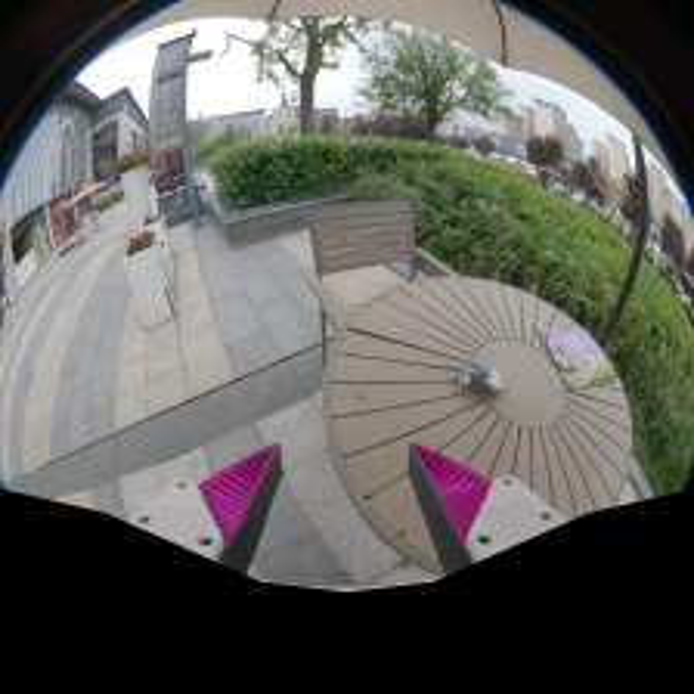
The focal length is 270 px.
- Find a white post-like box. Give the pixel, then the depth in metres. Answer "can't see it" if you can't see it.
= (150,274), 1.63 m
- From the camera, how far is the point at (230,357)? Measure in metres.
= 1.68
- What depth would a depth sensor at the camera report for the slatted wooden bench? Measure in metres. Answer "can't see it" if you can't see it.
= 1.14
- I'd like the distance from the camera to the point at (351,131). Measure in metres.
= 4.33
